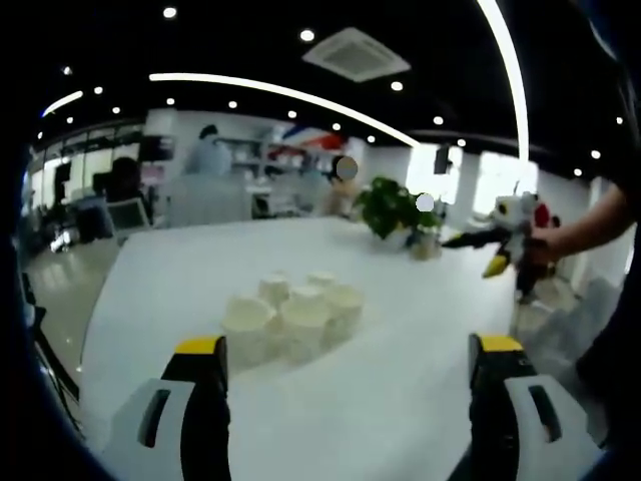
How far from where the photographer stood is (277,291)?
1.191 feet

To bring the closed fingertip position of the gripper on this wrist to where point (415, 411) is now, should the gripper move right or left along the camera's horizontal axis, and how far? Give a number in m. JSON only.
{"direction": "right", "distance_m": 0.104}

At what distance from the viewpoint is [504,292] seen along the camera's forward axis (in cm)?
61.7

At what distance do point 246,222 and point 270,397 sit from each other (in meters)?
0.963

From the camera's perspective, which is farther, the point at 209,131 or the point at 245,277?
the point at 209,131

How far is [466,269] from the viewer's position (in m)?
0.809

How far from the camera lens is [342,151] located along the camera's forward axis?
18.999 feet

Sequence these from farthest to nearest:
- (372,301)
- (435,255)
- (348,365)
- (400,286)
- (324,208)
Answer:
(324,208) > (435,255) > (400,286) > (372,301) > (348,365)

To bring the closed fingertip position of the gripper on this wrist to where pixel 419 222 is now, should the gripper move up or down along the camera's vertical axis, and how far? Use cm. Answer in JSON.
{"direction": "up", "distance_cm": 14.6}

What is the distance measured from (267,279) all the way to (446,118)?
195.16 inches

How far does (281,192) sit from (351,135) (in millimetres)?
4269

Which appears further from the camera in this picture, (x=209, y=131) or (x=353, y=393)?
(x=209, y=131)

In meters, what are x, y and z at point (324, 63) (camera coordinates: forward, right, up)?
(1.836, -0.217, 2.172)

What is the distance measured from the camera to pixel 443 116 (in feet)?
11.741

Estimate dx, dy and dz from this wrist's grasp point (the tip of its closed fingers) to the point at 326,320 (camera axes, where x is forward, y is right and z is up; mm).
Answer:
(173, -21, -56)

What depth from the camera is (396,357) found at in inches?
12.90

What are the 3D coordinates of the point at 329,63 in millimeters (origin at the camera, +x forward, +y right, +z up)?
(1826, -156, 2156)

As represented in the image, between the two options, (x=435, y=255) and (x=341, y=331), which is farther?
(x=435, y=255)

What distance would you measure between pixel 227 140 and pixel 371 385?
16.692 ft

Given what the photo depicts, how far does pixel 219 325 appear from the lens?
0.329 meters

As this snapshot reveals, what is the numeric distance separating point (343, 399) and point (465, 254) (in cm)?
107.2

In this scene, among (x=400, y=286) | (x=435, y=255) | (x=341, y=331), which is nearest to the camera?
(x=341, y=331)

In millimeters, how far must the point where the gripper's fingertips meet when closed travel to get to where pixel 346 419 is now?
187

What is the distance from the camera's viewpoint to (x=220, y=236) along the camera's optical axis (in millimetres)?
775

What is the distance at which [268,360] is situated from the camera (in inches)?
11.13

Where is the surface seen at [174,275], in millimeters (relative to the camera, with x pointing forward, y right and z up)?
(442, -452, -77)

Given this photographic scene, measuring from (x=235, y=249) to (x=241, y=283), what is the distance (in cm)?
24.6
